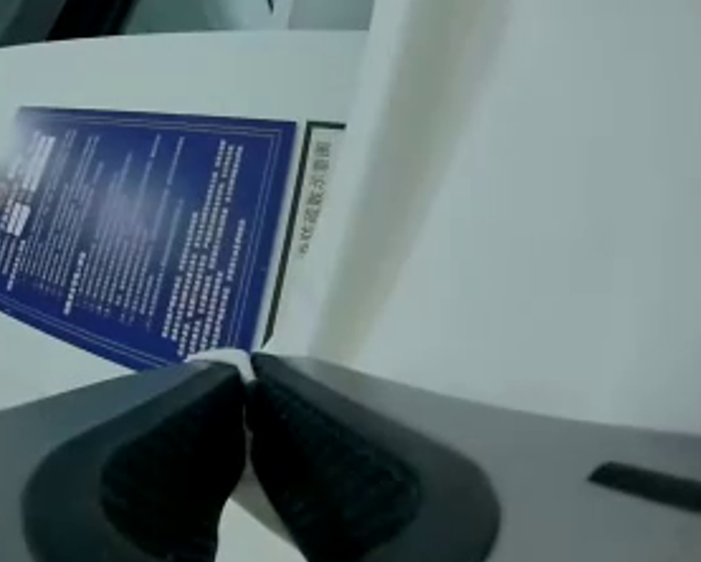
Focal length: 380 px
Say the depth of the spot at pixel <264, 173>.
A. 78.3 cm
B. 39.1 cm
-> B
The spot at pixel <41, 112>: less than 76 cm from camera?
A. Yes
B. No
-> A
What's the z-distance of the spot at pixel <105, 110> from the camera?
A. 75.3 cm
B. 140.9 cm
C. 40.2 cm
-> C
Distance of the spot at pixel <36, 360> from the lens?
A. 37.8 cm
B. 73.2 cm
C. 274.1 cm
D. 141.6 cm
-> A
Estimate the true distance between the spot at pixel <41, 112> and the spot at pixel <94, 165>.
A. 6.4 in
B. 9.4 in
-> A
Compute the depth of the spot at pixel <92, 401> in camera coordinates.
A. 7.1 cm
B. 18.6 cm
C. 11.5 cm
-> A
